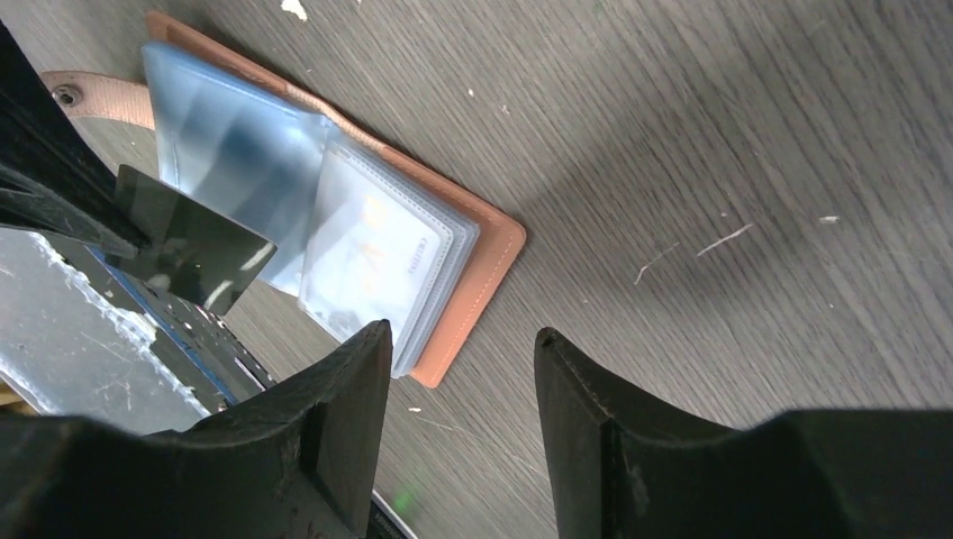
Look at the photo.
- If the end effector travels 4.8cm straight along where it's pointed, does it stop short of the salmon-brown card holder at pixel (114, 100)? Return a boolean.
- True
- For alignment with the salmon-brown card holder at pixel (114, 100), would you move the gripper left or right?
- Hmm, left.
